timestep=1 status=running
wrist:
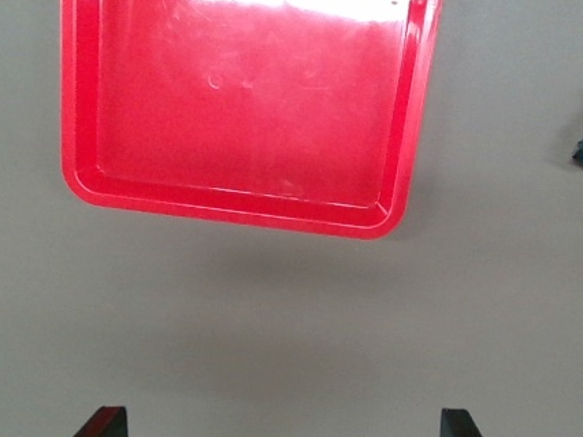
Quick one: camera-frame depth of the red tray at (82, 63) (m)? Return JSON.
{"result_m": 0.498}
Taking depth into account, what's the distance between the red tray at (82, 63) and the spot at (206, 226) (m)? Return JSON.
{"result_m": 0.192}
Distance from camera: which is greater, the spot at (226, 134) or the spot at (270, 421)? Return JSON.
{"result": "spot at (270, 421)"}
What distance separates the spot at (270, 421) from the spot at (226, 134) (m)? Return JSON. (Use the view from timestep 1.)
{"result_m": 0.331}
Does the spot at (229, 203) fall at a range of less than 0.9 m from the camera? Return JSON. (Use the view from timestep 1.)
{"result": true}
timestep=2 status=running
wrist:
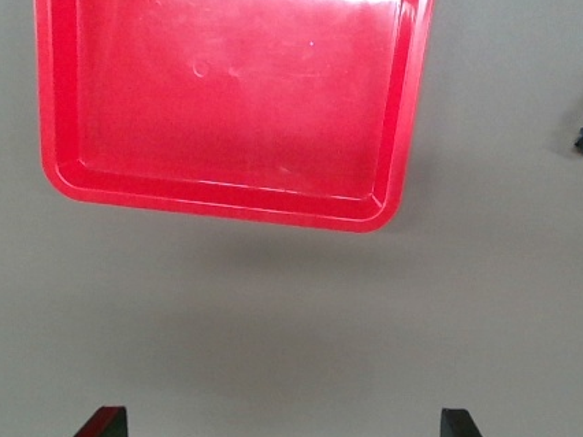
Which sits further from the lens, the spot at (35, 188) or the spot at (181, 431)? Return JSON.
{"result": "spot at (181, 431)"}
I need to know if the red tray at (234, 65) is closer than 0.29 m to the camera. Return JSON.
{"result": false}
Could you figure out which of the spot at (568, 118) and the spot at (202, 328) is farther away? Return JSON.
{"result": "spot at (202, 328)"}
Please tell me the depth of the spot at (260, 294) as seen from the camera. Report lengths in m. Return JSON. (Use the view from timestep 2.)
{"result_m": 0.557}
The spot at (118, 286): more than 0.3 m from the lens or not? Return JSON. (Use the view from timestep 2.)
{"result": true}
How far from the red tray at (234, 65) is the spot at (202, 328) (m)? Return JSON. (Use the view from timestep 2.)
{"result_m": 0.274}
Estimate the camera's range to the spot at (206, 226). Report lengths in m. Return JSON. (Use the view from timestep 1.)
{"result_m": 0.554}
